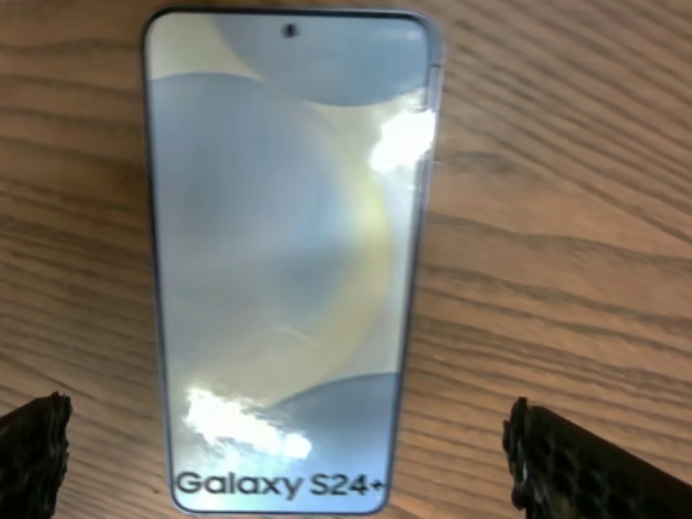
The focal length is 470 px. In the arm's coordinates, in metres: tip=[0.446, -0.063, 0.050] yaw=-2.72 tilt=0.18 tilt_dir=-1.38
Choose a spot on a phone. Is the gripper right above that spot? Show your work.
Phone: pixel (284, 245)
Where the gripper would land: (282, 331)
Offset right in the picture ≈ 0.000 m
Offset up in the picture ≈ 0.026 m
Picture right, in the arm's axes = (cos(yaw), sin(yaw)) = (cos(-2.72), sin(-2.72)) = (-0.912, -0.409)
Picture up, in the arm's axes = (-sin(yaw), cos(yaw)) = (0.409, -0.912)
Move = offset right × picture right + offset up × picture up = 0.000 × (-0.912, -0.409) + 0.026 × (0.409, -0.912) = (0.011, -0.024) m
Goal = tip + move = (0.446, -0.063) + (0.011, -0.024) = (0.457, -0.087) m
Length of the move = √(0.011² + (-0.024)²) = 0.026 m
Lined up (within 0.02 m)? 0.026 ≥ 0.02, so no
